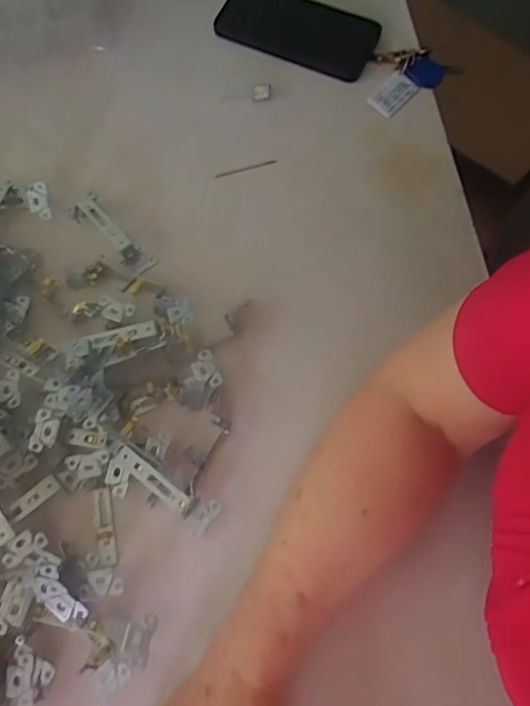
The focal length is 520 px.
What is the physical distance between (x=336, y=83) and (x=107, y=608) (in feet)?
1.717

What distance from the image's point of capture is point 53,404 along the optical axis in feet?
1.385

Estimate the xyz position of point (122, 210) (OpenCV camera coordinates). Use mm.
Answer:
(-136, -136, 501)

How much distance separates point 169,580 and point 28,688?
116 millimetres

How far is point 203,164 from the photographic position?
50.7cm

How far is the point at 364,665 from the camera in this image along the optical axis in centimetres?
41.0

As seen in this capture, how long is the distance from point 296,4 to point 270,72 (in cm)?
7.9

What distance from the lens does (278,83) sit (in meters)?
0.557

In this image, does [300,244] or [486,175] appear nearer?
[300,244]

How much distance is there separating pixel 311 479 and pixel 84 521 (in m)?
0.190

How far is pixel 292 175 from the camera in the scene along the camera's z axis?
512mm

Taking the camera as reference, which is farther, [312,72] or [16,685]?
[312,72]

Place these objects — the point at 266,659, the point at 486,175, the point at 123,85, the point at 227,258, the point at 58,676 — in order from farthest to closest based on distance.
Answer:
the point at 486,175
the point at 123,85
the point at 227,258
the point at 58,676
the point at 266,659

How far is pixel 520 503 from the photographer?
299mm

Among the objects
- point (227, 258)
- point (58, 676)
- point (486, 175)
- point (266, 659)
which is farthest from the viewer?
point (486, 175)

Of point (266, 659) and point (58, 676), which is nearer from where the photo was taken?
point (266, 659)

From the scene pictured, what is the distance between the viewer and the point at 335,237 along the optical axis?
1.673 ft

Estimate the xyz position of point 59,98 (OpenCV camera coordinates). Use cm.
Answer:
(-20.8, -25.8, 53.1)

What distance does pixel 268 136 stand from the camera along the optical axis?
0.515 metres

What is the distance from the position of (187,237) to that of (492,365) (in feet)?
1.021

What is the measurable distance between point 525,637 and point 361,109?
47.0 cm

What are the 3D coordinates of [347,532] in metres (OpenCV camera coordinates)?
(0.055, 0.120, 0.348)

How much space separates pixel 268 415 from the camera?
1.425ft
